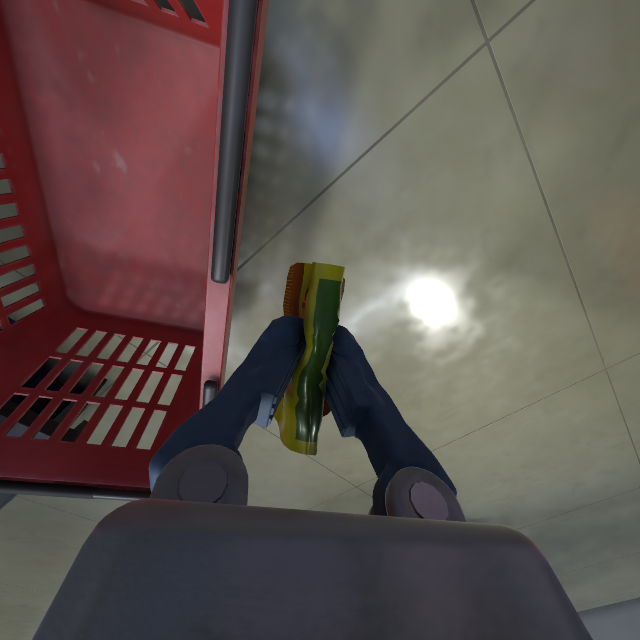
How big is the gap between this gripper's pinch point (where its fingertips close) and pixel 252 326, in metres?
0.353

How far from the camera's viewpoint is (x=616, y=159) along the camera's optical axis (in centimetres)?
35.6

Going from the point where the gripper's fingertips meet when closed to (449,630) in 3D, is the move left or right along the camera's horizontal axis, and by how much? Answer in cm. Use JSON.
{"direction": "right", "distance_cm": 2.1}

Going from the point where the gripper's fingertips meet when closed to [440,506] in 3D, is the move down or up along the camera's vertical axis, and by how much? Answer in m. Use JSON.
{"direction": "down", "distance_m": 0.034}

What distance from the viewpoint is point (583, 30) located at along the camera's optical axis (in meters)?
0.290

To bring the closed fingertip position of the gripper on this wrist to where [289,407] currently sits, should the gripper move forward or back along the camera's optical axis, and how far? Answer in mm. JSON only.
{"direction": "back", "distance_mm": 19}

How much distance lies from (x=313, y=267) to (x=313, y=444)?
0.063 m

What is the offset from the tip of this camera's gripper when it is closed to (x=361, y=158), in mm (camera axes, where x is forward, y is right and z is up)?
(218, 54, 200)

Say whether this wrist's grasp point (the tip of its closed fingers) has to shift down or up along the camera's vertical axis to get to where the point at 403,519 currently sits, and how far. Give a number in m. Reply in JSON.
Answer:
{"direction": "down", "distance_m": 0.025}

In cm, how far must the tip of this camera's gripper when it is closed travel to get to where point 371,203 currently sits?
30.1

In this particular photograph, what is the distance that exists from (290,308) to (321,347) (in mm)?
42

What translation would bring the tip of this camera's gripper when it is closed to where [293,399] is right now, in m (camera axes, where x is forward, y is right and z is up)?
(-0.021, -0.005, -0.019)

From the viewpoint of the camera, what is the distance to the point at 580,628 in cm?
4.1

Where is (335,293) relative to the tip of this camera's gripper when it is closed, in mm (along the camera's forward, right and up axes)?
(-25, 10, 18)

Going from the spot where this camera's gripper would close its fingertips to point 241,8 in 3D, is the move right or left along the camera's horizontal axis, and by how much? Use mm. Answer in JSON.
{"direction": "left", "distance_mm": 23}

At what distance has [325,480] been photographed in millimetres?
718

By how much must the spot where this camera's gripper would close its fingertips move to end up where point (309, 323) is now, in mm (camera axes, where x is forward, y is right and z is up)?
(-26, 1, 8)

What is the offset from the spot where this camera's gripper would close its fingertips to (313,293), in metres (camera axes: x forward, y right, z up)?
(-0.027, 0.003, 0.018)

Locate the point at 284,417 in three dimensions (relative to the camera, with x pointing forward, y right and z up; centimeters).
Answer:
(11.1, -1.4, -3.8)

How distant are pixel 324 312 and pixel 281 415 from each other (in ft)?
0.180
